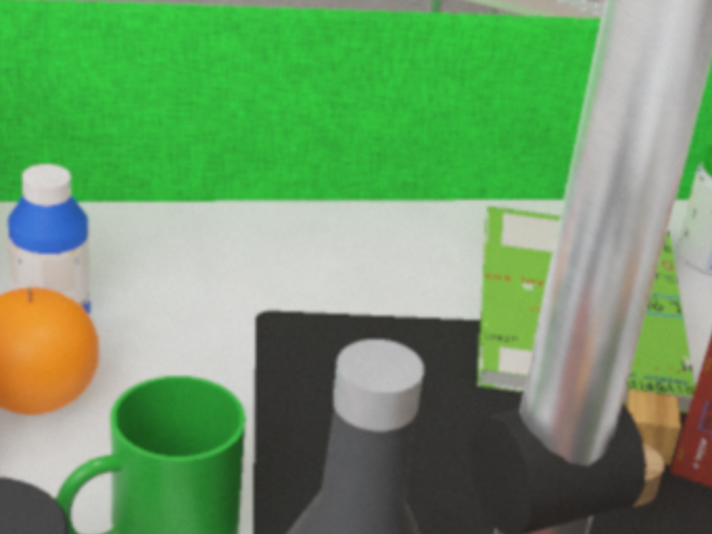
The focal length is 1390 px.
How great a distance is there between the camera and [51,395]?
0.874 meters

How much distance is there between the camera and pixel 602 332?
65.3 cm

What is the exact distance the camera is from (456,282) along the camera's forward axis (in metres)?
1.081

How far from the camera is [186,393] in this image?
80.4 cm

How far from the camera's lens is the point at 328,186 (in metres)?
1.246
